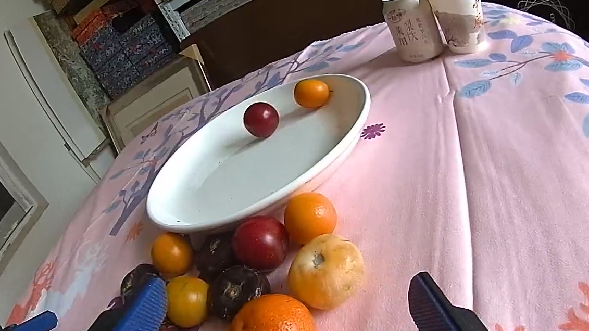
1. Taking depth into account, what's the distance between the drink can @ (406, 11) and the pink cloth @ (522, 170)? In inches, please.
9.9 in.
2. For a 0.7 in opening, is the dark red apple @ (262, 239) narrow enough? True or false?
False.
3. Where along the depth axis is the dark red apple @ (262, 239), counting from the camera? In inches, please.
8.1 in.
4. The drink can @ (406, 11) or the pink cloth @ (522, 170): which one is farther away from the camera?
The drink can.
